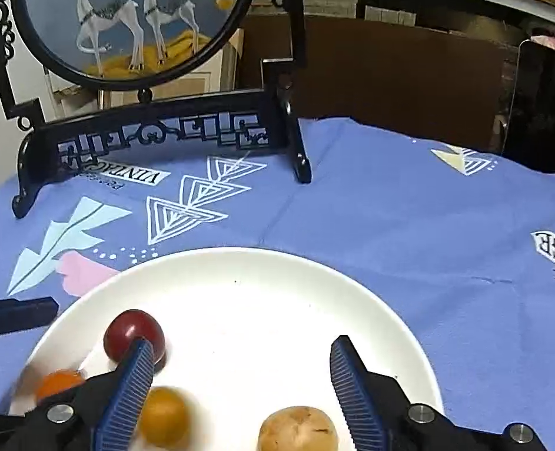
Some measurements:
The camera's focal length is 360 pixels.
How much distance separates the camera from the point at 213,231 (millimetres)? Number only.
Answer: 353
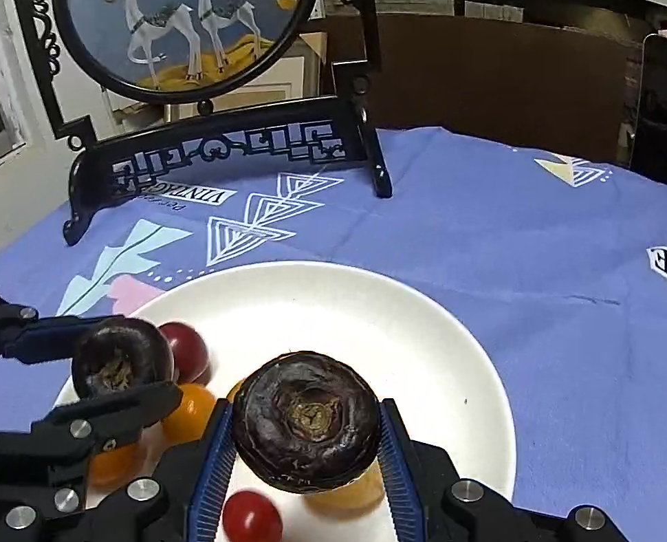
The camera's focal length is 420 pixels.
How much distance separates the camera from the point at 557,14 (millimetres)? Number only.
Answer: 827
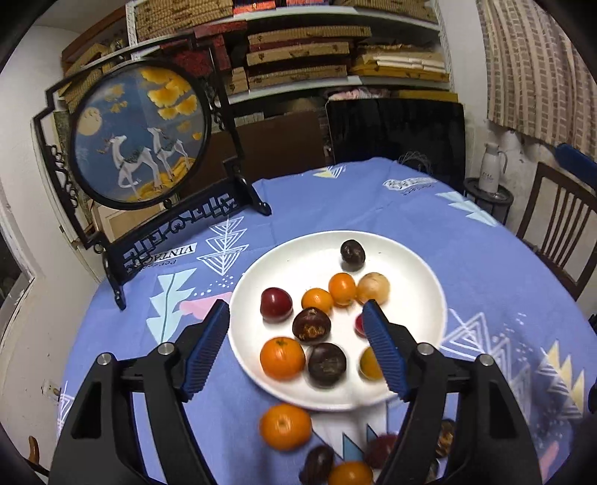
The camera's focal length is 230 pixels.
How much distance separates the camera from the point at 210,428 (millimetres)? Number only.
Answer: 170
